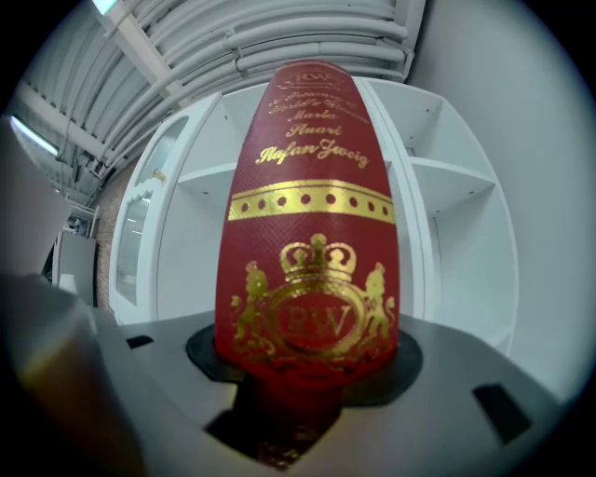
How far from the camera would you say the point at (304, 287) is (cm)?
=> 5.0 centimeters
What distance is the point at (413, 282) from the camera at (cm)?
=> 11.9 centimeters
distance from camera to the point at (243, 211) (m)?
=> 0.058 meters
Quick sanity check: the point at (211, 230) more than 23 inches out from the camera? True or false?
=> false
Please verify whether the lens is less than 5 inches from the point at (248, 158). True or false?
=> true
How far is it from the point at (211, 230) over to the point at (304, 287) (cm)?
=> 35.7 centimeters
